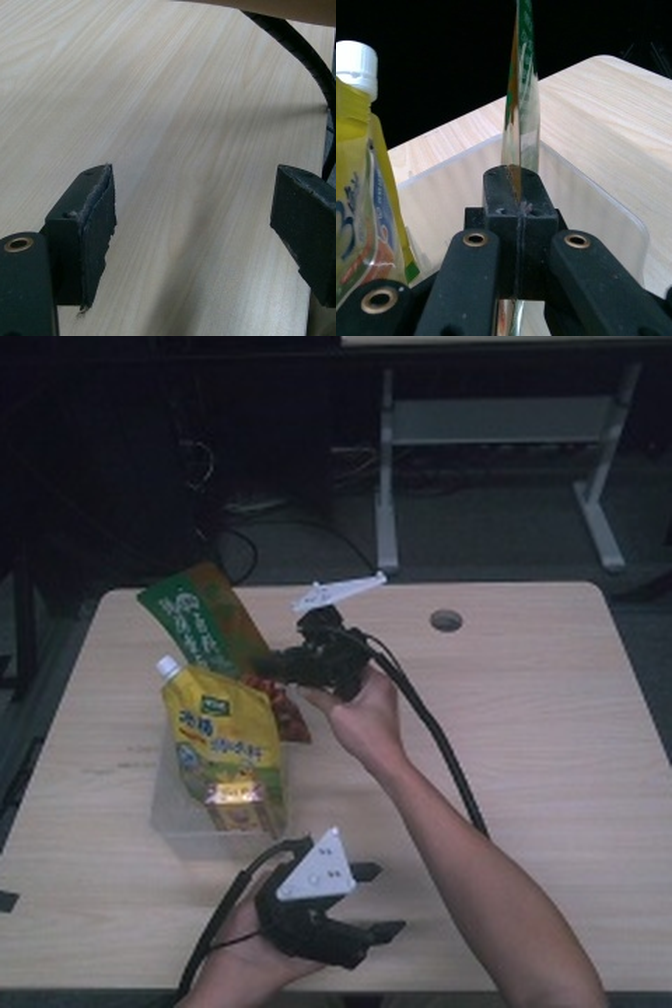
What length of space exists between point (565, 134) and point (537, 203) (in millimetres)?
290

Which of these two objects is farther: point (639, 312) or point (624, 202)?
point (624, 202)

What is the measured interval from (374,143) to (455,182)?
0.280 ft

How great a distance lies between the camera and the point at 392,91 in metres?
0.751

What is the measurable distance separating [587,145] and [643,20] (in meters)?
1.104

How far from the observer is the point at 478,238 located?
0.243 feet

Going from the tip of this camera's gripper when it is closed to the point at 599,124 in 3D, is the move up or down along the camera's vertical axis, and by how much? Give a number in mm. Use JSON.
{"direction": "up", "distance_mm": 61}

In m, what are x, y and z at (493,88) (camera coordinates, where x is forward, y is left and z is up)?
(0.880, 0.032, 0.228)

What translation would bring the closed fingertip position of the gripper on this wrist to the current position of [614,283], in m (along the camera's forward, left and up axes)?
(-0.053, -0.022, -0.013)

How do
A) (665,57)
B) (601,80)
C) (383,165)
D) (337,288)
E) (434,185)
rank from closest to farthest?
(337,288)
(383,165)
(434,185)
(601,80)
(665,57)

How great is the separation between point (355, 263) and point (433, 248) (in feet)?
0.468

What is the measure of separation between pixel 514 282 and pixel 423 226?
174 millimetres

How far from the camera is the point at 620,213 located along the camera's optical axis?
0.573 ft

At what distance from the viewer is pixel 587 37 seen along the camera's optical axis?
1.108m

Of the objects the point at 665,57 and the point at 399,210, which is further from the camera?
the point at 665,57

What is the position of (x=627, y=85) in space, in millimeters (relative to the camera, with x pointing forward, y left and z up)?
(413, -162, 108)

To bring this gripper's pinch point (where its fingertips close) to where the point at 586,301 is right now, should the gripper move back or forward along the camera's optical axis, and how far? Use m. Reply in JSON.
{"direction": "back", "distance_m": 0.056}

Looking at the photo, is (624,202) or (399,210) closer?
(399,210)

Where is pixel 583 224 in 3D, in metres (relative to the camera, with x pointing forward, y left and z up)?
(0.219, -0.055, -0.040)

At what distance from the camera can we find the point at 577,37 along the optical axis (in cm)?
107.8

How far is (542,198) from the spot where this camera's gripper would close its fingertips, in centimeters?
2.5

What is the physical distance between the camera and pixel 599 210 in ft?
0.631

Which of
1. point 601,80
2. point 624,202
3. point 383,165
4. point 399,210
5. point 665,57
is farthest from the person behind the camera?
point 665,57

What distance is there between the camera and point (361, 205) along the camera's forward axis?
12.5cm

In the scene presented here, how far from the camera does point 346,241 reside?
110 millimetres

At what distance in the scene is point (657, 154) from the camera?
1.045ft

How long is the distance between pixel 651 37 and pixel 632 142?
1088 millimetres
